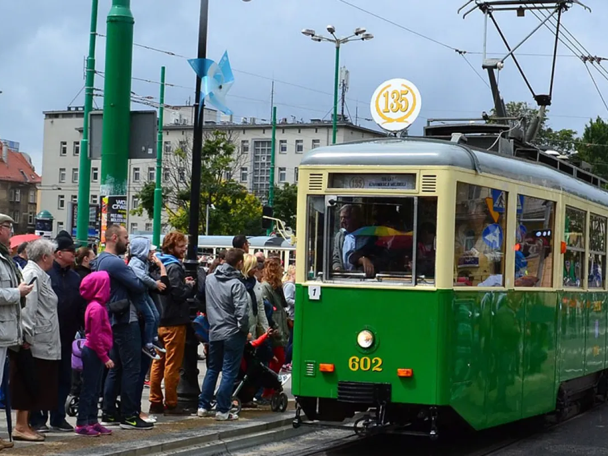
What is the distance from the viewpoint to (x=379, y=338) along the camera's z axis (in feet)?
31.4

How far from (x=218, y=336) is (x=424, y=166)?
3.25 m

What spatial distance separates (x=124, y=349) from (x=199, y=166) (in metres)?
2.80

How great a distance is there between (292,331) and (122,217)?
4122 millimetres

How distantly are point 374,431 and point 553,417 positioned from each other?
4.25 meters

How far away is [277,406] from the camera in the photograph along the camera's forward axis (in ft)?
41.8

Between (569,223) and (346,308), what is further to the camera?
(569,223)

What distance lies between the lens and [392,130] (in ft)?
45.4

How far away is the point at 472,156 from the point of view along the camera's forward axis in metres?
10.0

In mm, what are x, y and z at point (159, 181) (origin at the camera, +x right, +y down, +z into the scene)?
(-4649, -1498, 35489)

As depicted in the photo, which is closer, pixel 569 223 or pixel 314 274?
pixel 314 274

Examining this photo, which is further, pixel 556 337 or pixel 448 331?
pixel 556 337

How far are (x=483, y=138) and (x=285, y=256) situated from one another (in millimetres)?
30349

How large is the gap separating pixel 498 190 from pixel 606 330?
501cm

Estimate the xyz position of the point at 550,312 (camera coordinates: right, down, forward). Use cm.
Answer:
(263, 90, 1179)

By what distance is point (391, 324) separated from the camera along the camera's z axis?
9.57 metres

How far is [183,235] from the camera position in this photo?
1194 cm

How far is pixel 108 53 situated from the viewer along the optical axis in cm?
1183

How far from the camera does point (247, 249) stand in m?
12.6

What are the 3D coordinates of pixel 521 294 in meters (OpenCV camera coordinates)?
(2.16, 0.66, 10.95)

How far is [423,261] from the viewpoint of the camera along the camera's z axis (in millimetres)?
9597
